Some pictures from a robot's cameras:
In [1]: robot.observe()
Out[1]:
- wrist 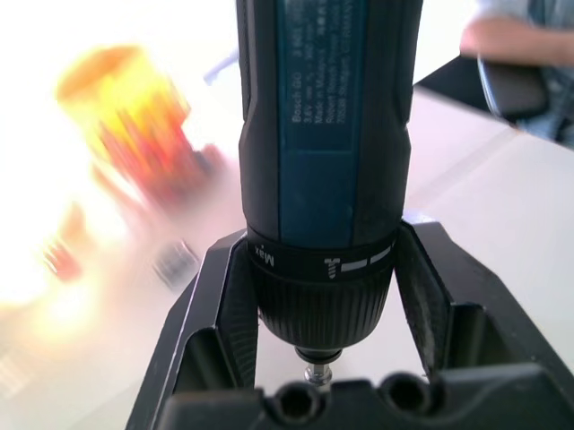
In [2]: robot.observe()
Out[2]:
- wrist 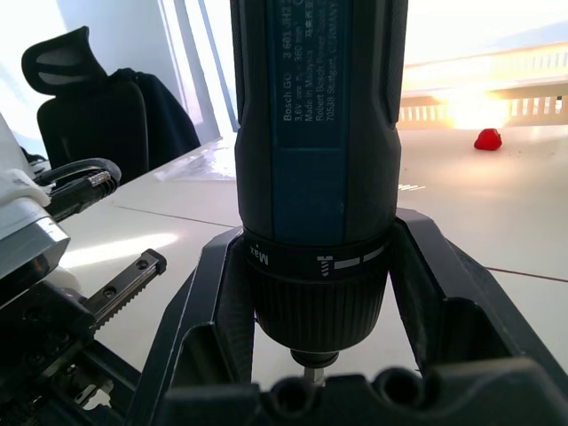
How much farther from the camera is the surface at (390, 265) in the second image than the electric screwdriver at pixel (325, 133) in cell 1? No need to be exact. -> 24 mm
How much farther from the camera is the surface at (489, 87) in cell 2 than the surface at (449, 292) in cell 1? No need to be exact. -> 305 mm
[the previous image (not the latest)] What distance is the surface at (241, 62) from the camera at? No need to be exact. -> 64 mm
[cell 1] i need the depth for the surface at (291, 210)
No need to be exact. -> 67 mm
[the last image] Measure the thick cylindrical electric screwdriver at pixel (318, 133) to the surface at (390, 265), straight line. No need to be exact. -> 39 mm
